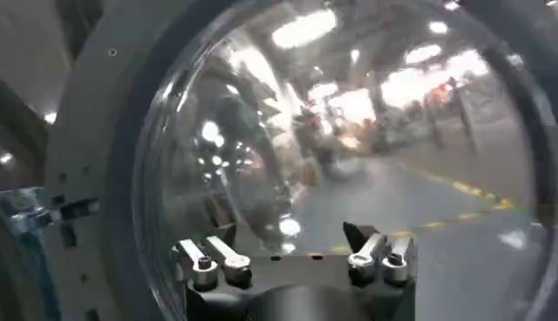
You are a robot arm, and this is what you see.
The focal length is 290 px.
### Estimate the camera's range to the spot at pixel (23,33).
270 mm

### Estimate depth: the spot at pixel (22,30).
269 mm

